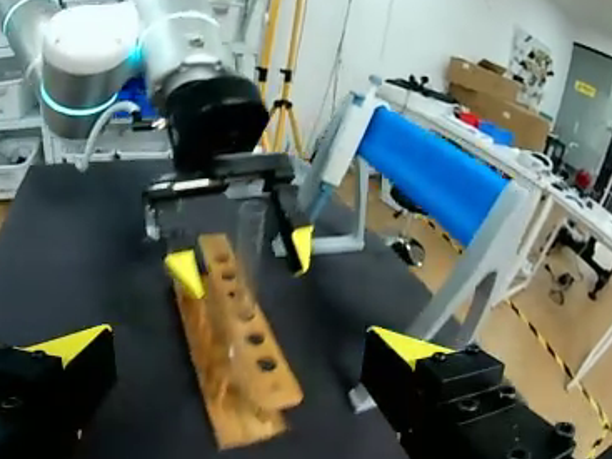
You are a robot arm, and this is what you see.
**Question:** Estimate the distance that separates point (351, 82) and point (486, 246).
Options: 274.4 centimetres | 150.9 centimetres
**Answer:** 274.4 centimetres

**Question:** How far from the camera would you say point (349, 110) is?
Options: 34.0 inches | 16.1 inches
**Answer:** 16.1 inches

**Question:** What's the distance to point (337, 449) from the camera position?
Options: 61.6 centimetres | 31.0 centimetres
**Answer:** 31.0 centimetres

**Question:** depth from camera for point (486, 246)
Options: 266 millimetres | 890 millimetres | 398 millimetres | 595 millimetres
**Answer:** 266 millimetres

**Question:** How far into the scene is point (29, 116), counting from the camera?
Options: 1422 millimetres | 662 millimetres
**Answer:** 1422 millimetres

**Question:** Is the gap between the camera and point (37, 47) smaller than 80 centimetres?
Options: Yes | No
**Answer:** Yes

